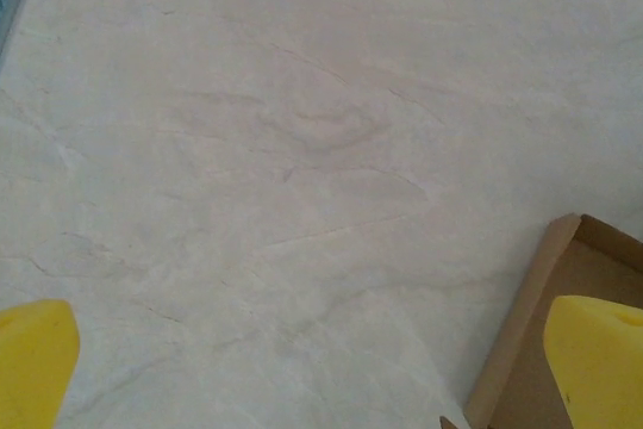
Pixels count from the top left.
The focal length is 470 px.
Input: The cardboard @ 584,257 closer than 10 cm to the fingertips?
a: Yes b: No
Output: b
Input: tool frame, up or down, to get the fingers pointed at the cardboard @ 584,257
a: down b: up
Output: a
